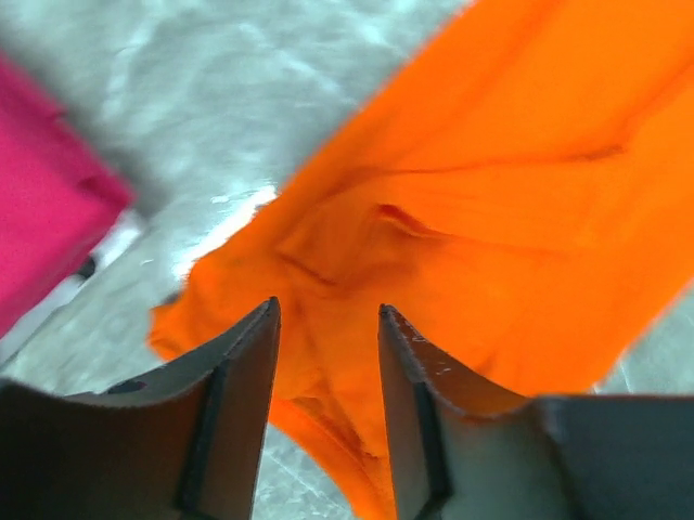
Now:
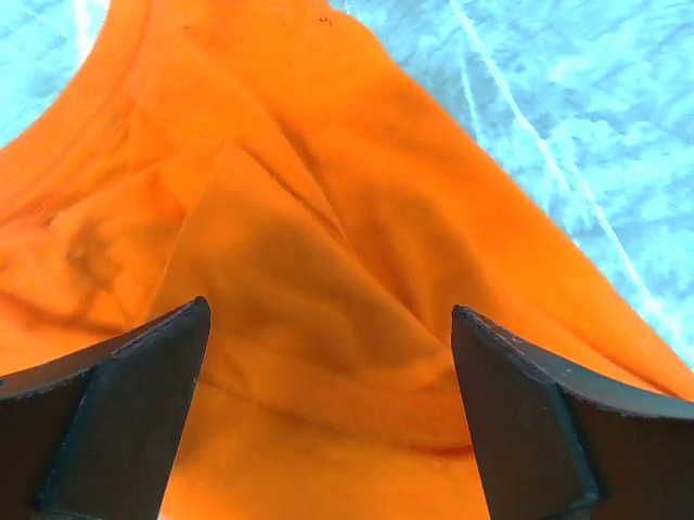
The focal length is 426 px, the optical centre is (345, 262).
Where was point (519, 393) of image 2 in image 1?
on the gripper
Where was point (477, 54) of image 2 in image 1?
out of view
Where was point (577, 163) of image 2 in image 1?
out of view
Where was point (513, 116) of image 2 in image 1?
out of view
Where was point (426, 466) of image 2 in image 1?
out of view
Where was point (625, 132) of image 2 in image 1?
out of view
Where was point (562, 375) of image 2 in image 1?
on the gripper
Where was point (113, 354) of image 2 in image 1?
on the gripper
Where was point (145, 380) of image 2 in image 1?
on the gripper
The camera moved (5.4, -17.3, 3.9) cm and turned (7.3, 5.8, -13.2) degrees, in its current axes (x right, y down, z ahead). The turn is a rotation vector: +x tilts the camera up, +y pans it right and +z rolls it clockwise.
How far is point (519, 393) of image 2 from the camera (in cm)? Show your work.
In image 1: it moves with the camera, so can't triangulate
Depth by eye ≈ 9.0 cm
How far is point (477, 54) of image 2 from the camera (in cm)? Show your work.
In image 1: out of view, so can't triangulate
Depth by eye ≈ 18.3 cm
